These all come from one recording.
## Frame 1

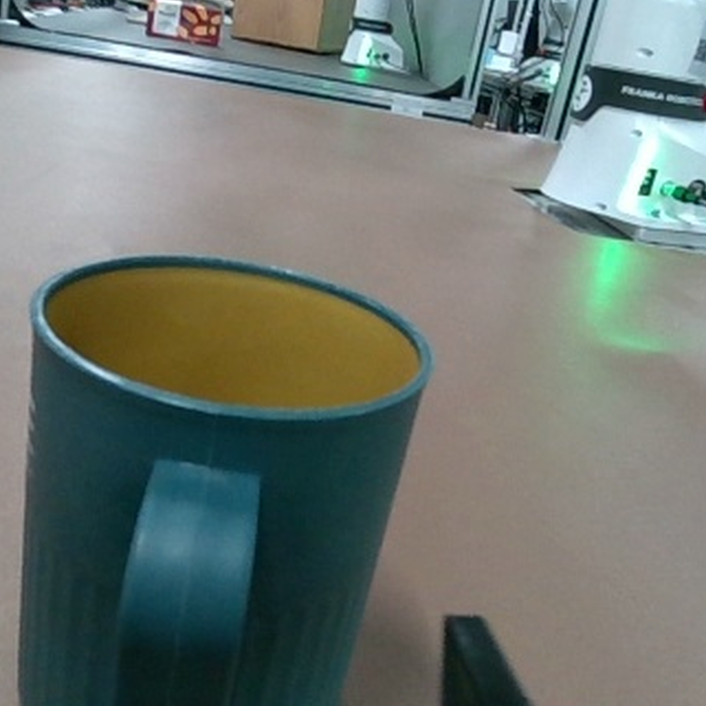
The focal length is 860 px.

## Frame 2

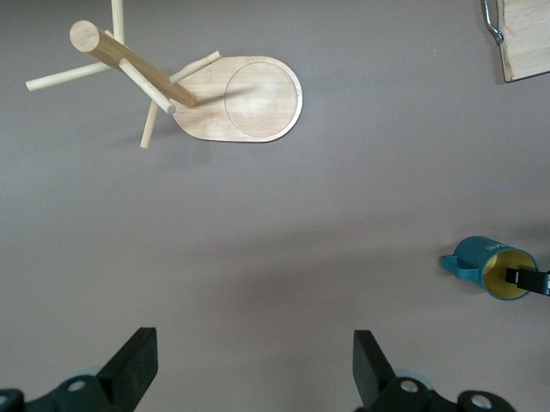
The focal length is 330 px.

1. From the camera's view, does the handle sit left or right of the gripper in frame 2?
right
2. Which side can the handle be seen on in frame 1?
left
